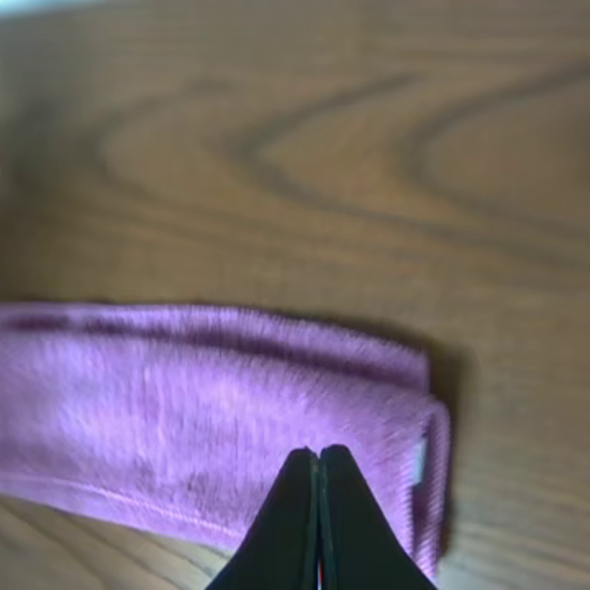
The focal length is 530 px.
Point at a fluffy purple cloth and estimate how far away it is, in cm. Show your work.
Pixel: (122, 412)
Edge pixels: (166, 532), (198, 307)
Span in pixels = sqrt((198 - 166)**2 + (532 - 307)**2) = 227 px
True span ~ 11.3 cm
Distance from the camera = focal length * true span / span in pixels = 530 * 11.3 / 227 = 26.4 cm
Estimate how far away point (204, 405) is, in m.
0.26
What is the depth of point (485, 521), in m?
0.22
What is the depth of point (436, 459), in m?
0.22
